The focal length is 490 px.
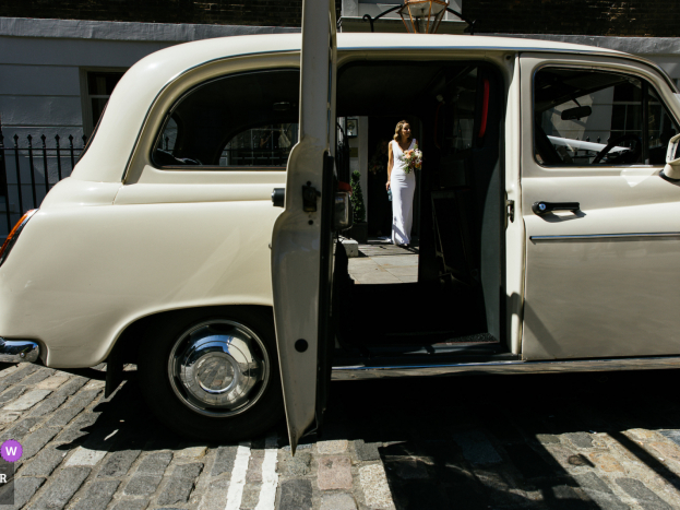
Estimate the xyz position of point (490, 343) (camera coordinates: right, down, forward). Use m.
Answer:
(0.82, 0.48, 2.70)

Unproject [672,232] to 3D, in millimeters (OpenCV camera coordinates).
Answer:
(1660, -114, 2513)

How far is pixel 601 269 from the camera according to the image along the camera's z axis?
8.22 ft

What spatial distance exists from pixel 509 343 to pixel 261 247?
4.59 feet

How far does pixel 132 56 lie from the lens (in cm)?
839

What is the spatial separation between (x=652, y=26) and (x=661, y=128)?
8498mm

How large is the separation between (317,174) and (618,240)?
1665 millimetres

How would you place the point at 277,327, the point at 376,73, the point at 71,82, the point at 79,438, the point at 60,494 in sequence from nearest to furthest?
the point at 277,327
the point at 60,494
the point at 79,438
the point at 376,73
the point at 71,82

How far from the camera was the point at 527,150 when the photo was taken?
2588 mm

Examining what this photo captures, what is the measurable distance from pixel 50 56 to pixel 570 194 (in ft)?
28.8

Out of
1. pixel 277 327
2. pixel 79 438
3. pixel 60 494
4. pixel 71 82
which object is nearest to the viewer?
pixel 277 327

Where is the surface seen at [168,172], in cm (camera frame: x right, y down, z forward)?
(-84, -41, 238)

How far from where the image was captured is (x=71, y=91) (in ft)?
27.1

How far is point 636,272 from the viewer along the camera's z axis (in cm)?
252

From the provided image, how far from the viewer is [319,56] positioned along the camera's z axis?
65.4 inches

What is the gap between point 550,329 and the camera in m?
2.55

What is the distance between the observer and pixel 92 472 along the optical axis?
228 centimetres

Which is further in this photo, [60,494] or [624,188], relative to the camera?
[624,188]

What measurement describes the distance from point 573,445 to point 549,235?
1.06 metres

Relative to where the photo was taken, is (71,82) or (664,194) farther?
(71,82)

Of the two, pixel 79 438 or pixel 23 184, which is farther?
pixel 23 184

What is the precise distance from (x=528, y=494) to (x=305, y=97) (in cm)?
187

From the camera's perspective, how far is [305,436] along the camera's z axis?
1820 mm
